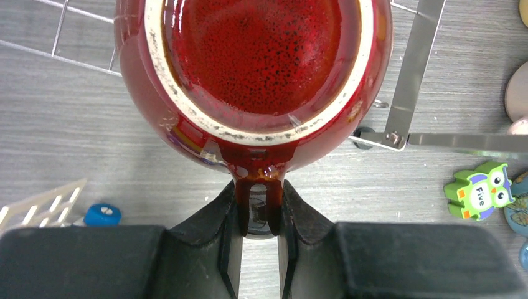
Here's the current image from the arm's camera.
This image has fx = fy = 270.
**Question:** Moving at the same steady speed straight from the camera, which could the gripper reach last, the red mug or the green owl block seen at x=479, y=193?
1: the green owl block
2: the red mug
**Answer:** 1

**Question:** Would a gripper starting at the right edge of the image have less or more risk of hitting the green owl block seen at x=479, y=193 than one at the left edge?
1: more
2: less
**Answer:** 1

**Question:** Working up from the photo's lower edge, would the green owl block seen at x=479, y=193 be met later than the red mug?
1: yes
2: no
**Answer:** 2

**Question:** If you reflected this image in a mirror held along its side edge, would the reflection show the green owl block seen at x=479, y=193 to the left or right of the red mug?
1: right
2: left
**Answer:** 2

**Question:** If an ultrasonic sensor beside the lens pinged both, which echo would return first: the red mug or the green owl block seen at x=479, y=193?
1: the green owl block
2: the red mug
**Answer:** 2

**Question:** In a y-up frame laid over the photo, is the y component of the offset vector from the green owl block seen at x=479, y=193 toward the red mug positive or negative?
1: negative
2: positive
**Answer:** 2

